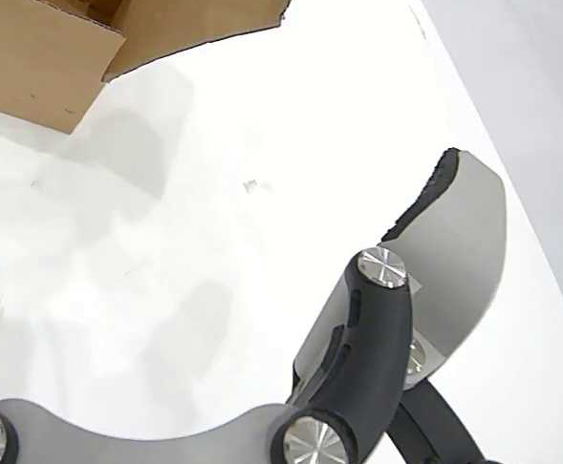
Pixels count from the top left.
The surface at (351, 423) appears at a camera distance of 7.2 centimetres.
The depth at the surface at (65, 38) is 15.3 centimetres.
The camera sees the surface at (552, 170) at a depth of 174.5 centimetres.
In the comparison between the surface at (264, 118) and the carton near (10, 47), the closer to the camera is the carton near (10, 47).
The distance of the carton near (10, 47) from the surface at (65, 38) is about 2.7 centimetres.
Measured in 3D, the distance from the surface at (264, 118) to the surface at (552, 170) is 171.6 centimetres.
